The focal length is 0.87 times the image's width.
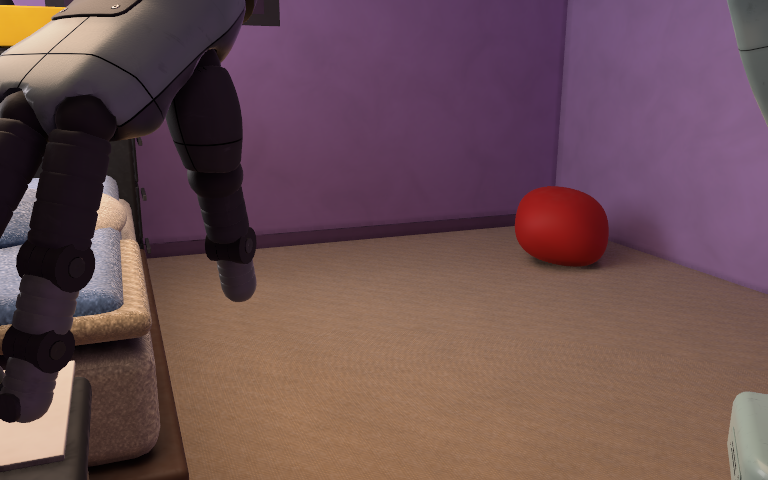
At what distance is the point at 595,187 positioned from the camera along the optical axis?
194.12 inches

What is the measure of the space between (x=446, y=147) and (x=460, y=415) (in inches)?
114.37

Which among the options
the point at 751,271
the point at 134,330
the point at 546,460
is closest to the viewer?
the point at 134,330

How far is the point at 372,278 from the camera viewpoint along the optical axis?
3.92m

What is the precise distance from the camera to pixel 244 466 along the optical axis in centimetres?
204.5

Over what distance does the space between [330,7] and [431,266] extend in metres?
1.82

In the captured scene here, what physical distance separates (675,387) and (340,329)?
144.3cm

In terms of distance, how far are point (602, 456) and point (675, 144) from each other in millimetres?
2691

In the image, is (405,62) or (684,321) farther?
(405,62)

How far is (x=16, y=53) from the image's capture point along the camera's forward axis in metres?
0.22

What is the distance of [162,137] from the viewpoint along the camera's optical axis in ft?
13.80

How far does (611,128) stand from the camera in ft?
15.48

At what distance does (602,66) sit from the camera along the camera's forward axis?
4.75m

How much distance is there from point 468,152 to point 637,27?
4.628 ft

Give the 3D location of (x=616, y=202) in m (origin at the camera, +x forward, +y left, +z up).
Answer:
(4.735, -1.637, 0.264)

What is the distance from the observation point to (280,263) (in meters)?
4.22

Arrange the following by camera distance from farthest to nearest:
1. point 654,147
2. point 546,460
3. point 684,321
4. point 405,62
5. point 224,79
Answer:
point 405,62 > point 654,147 > point 684,321 > point 546,460 > point 224,79

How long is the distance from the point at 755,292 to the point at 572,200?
3.641 ft

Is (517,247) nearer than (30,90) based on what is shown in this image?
No

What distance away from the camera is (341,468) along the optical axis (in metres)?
2.04

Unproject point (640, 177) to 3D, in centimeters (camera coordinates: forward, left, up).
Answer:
(449.6, -171.5, 41.8)

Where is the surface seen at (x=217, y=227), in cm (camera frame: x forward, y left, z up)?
(28.6, 7.1, 0.5)

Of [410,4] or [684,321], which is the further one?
[410,4]
